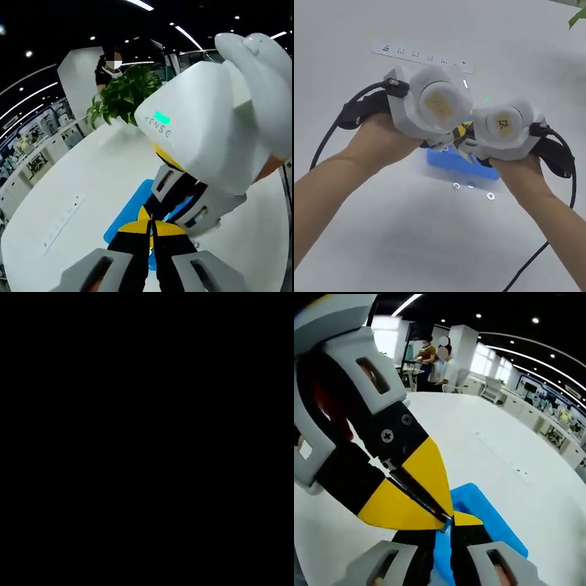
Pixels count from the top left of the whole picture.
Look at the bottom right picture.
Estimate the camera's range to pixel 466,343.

3.2 m

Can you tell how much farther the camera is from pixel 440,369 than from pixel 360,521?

1.8 m

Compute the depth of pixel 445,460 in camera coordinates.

0.3 m

